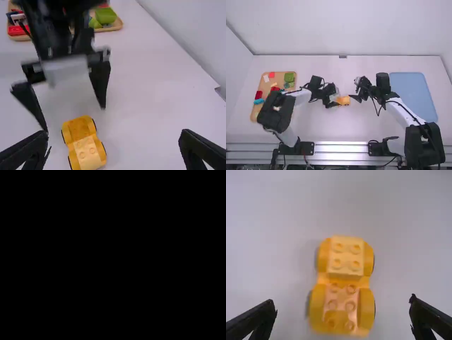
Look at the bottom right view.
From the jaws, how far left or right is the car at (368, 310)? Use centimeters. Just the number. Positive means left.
-2
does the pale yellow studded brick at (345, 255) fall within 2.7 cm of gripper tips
No.
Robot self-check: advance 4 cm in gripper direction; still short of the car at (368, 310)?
No.
